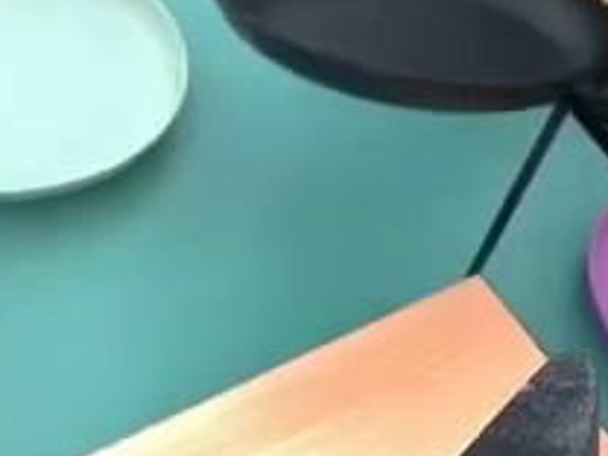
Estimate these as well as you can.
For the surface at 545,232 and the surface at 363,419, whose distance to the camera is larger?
The surface at 545,232.
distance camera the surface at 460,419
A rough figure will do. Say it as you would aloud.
Eighteen inches.
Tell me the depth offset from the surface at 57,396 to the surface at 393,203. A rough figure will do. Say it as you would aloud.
Four inches.
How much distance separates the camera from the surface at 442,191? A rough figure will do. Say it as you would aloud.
Twenty-three inches.
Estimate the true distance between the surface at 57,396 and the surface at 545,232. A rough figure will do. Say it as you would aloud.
Eleven inches.
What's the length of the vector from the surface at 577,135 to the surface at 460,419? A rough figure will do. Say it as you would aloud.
Eleven inches.
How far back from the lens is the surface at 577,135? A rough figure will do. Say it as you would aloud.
Twenty-five inches.
